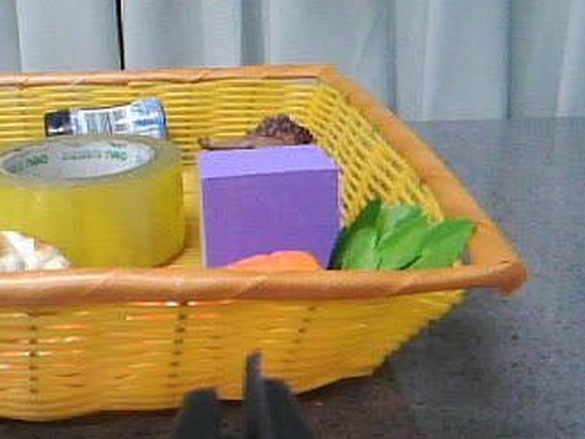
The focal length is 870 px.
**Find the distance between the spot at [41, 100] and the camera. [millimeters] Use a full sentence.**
Looking through the camera, the spot at [41, 100] is about 599 millimeters away.

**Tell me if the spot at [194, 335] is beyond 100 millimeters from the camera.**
yes

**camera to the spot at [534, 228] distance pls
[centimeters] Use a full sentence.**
From the viewpoint of this photo, the spot at [534, 228] is 52.9 centimeters away.

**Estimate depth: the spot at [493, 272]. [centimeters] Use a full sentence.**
From the lens, the spot at [493, 272] is about 27.6 centimeters away.

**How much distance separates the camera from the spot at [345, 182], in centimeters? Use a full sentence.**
The spot at [345, 182] sits 49.0 centimeters from the camera.

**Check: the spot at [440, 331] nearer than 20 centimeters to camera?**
no

